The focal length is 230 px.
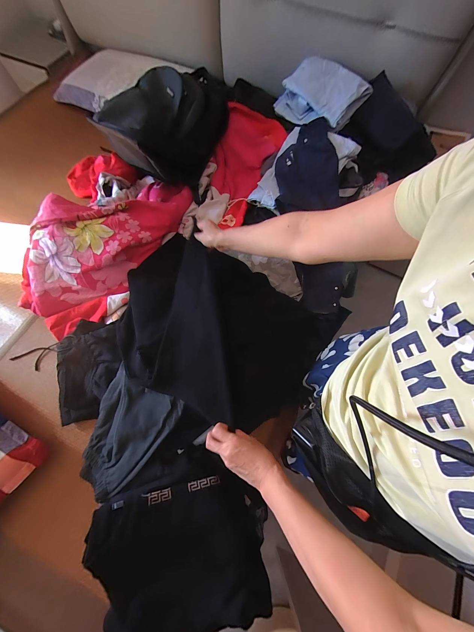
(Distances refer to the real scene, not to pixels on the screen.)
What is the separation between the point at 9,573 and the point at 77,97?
1.67 m

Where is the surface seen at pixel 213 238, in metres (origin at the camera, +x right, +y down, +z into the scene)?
(-0.055, -0.179, 0.525)

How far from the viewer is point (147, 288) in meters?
0.70

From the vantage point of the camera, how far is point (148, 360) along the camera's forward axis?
1.763 ft

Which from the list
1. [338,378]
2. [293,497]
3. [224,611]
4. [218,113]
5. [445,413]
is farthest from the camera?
[218,113]

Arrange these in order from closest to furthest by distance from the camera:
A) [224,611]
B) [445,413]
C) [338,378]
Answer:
[445,413], [338,378], [224,611]

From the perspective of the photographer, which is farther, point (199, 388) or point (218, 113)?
point (218, 113)

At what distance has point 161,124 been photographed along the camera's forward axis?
28.58 inches

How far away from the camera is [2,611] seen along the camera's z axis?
0.52 metres

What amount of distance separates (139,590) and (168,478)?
0.17 metres

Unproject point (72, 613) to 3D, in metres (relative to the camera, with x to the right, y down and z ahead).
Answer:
(-0.363, 0.656, 0.504)

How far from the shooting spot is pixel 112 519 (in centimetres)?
47.5

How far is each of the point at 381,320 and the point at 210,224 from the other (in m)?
0.81

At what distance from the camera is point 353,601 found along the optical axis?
0.21 meters

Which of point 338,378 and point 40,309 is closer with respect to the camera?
point 338,378

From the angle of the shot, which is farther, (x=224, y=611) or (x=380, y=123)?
(x=380, y=123)

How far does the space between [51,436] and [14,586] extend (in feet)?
1.04

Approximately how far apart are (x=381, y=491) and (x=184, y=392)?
0.37 meters

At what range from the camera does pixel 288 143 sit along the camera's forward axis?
827 millimetres

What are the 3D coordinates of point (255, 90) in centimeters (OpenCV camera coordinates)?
(9.2, -112.2, 113.5)

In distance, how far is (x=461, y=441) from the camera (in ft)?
0.63

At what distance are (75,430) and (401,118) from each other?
145.3 centimetres

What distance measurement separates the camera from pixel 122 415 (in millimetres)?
572
